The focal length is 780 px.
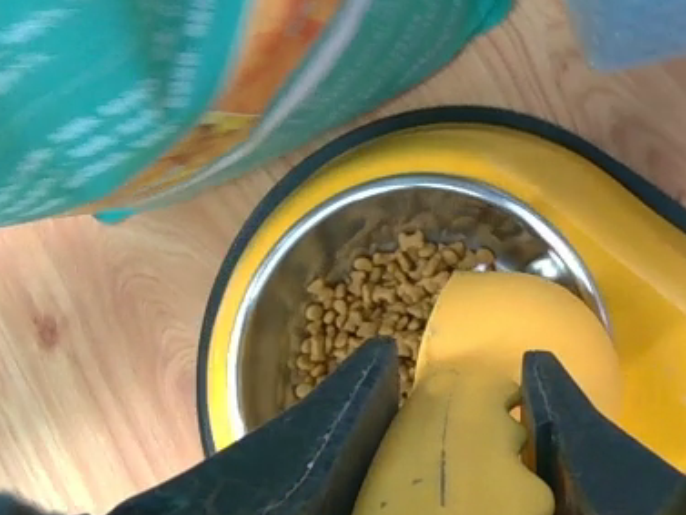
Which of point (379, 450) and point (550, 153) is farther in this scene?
point (550, 153)

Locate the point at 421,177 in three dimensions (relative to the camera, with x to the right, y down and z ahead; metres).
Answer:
(0.028, -0.028, 0.275)

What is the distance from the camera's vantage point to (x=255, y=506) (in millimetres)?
78

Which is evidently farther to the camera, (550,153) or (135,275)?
(135,275)

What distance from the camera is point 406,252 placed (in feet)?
0.996

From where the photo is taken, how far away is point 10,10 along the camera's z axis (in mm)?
136

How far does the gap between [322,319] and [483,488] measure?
0.745ft

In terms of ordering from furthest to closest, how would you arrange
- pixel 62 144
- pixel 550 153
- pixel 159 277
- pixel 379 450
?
pixel 159 277 → pixel 550 153 → pixel 62 144 → pixel 379 450

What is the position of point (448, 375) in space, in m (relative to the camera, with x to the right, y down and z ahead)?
(0.020, 0.022, 0.141)

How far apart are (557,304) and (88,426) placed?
262 millimetres

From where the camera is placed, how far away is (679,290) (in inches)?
9.40

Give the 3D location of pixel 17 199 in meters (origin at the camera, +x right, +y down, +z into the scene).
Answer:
(-0.065, -0.012, 0.174)

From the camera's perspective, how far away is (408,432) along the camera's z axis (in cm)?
10.9

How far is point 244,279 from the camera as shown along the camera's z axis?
30.2 cm

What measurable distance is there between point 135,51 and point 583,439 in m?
0.109

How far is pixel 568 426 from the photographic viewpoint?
3.81 inches

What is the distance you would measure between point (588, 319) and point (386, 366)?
0.065 meters

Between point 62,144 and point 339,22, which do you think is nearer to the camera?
point 62,144

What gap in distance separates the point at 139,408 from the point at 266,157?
15.7 cm

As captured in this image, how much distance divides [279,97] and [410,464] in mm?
131

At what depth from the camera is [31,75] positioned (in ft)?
0.484

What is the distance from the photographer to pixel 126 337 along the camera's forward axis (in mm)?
369

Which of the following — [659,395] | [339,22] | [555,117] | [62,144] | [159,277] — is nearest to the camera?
[62,144]
